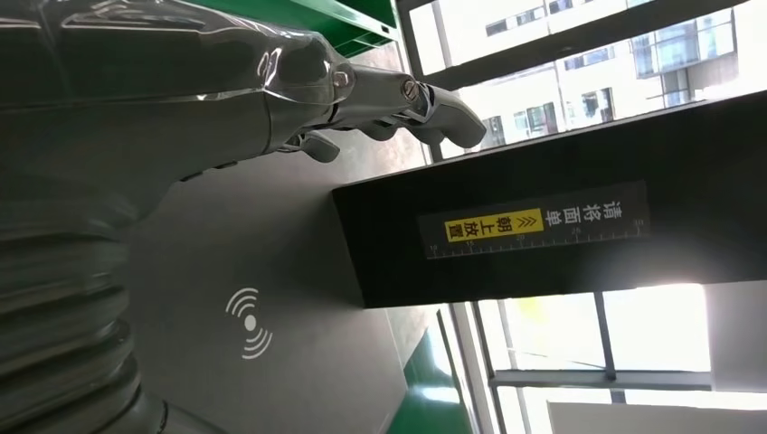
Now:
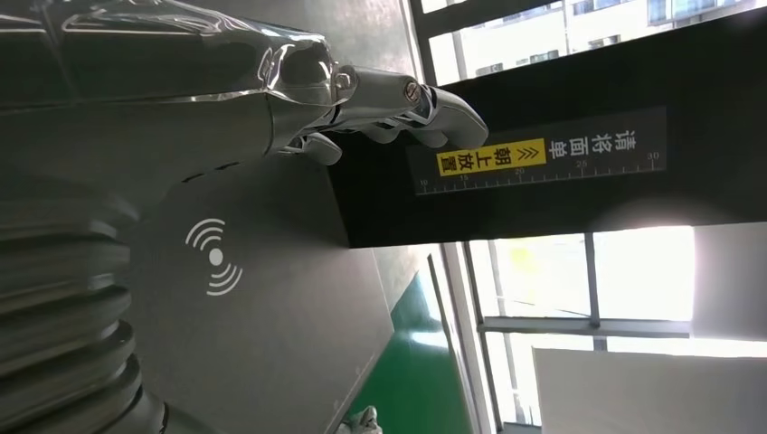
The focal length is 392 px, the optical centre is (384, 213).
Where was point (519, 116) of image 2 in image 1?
[517, 189]
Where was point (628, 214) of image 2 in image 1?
[621, 275]
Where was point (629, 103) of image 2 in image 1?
[612, 178]
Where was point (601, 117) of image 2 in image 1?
[589, 189]
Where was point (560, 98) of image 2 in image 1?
[552, 173]
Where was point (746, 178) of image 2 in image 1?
[723, 242]
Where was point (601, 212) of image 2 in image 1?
[597, 273]
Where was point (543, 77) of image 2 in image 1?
[537, 155]
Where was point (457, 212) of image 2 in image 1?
[465, 274]
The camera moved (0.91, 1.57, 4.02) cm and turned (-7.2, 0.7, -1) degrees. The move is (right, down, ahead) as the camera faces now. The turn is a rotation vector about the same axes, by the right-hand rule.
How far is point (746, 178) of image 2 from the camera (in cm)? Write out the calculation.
Match in image 1: (723, 242)
Lens distortion: small
Without the rotation = (723, 242) rotated by (7.2, -0.7, 1) degrees = (714, 198)
Shift in x = 714 − 746 = -32 px
Pixels from centre = 714 − 384 = 330 px
Depth = (focal length × move right − pixels from centre × move ahead) / shift = (392 × 0.91 − 330 × 4.02) / (-32) = (356.72 − 1326.6) / (-32) = -969.88 / (-32) = 30.3 cm
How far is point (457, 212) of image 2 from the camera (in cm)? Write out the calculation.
Match in image 1: (465, 274)
Lens distortion: small
Without the rotation = (465, 274) rotated by (7.2, -0.7, 1) degrees = (458, 226)
Shift in y = 226 − 212 = 14 px
Pixels from centre = 226 − 213 = 13 px
Depth = (focal length × move down − pixels from centre × move ahead) / shift = (392 × 1.57 − 13 × 4.02) / 14 = (615.44 − 52.26) / 14 = 563.18 / 14 = 40.2 cm
